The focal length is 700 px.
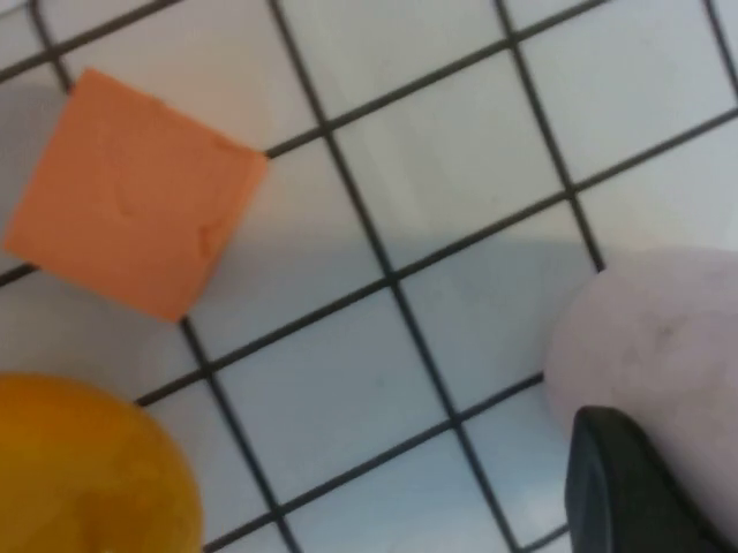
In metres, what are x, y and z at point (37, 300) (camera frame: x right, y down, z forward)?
(-0.084, 0.004, 0.177)

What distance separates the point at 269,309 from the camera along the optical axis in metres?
0.185

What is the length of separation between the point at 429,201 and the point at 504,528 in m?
0.093

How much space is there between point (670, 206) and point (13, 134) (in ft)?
0.574

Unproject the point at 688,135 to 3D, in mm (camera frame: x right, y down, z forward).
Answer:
(89, -42, 199)

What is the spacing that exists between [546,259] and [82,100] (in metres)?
0.123

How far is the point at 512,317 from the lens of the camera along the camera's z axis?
0.194 metres

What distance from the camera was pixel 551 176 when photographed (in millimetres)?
194

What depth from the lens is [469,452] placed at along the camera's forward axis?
0.636 ft

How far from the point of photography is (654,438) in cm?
10.6

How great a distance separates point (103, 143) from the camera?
0.148 metres

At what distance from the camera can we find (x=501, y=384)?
0.638ft

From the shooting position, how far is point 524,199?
193 millimetres
